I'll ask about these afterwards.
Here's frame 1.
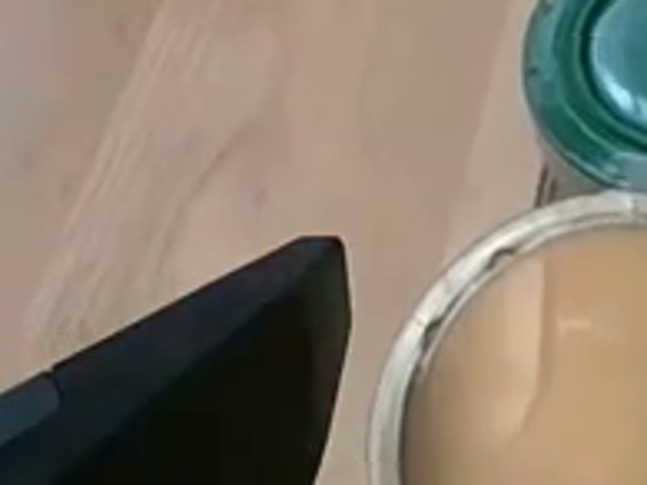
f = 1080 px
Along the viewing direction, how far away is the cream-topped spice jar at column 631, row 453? ~11.7 centimetres
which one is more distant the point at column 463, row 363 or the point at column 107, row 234 The point at column 107, row 234
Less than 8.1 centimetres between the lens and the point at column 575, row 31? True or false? False
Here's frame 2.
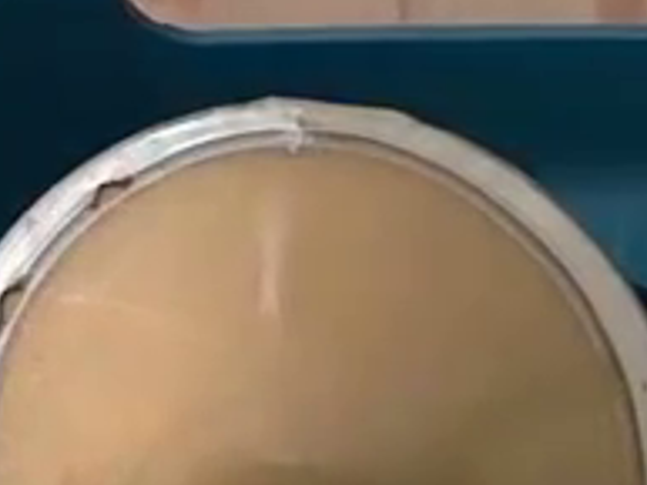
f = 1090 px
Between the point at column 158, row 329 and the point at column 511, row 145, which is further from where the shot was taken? The point at column 511, row 145
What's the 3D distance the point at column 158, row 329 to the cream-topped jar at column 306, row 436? ~1.4 centimetres
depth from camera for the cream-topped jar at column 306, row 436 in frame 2 ~8.3 centimetres
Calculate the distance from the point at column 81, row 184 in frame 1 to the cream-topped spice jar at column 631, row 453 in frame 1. ~19.5 centimetres
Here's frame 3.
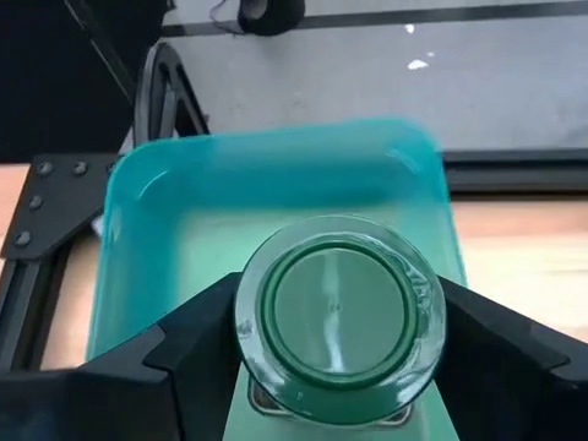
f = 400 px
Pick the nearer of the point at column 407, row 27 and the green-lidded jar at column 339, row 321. The green-lidded jar at column 339, row 321
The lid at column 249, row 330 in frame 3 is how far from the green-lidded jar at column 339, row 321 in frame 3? ~1.8 centimetres
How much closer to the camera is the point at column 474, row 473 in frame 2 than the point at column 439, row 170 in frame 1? 17.7 centimetres
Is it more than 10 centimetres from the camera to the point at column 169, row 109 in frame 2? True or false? True
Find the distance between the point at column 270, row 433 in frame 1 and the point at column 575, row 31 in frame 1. ~7.5 centimetres
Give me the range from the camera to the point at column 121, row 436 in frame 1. ~7.2 centimetres
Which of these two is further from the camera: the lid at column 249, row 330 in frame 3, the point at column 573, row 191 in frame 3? The point at column 573, row 191 in frame 3
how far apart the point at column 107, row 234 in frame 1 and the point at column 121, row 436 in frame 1 ~21.0 centimetres
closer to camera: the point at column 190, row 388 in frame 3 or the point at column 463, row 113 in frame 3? The point at column 190, row 388 in frame 3
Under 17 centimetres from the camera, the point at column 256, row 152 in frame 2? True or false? True
